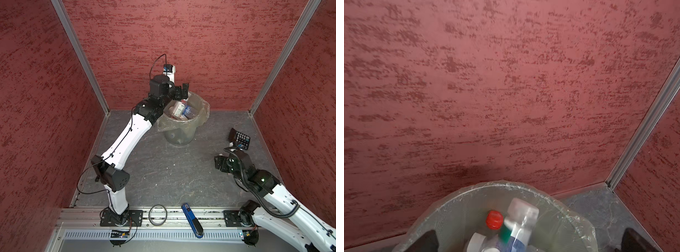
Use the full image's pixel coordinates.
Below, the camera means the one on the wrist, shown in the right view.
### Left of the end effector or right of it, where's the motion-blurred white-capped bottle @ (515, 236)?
left

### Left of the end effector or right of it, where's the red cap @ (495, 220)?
left

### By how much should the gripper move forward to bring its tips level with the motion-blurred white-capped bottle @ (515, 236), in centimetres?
14.5 cm

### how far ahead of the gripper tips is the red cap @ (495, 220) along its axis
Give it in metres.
0.171 m

